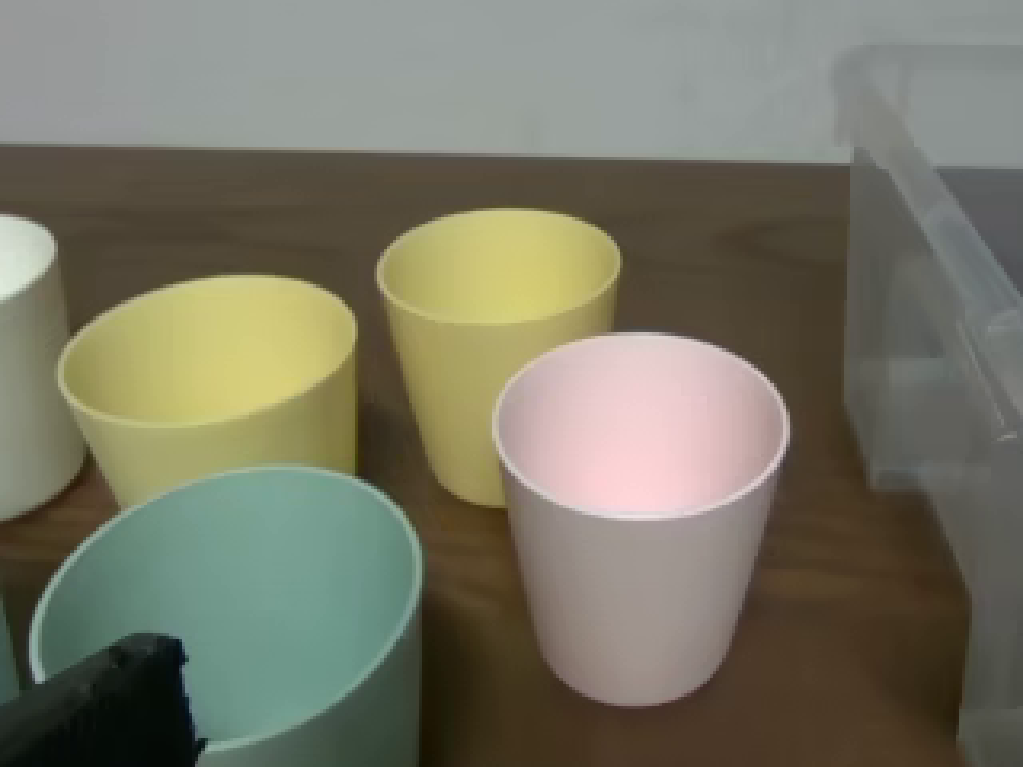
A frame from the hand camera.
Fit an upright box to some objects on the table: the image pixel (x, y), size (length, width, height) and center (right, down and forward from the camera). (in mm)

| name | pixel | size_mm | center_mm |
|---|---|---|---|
| pink cup | [640, 468] | [73, 72, 83] | [36, 42, 288] |

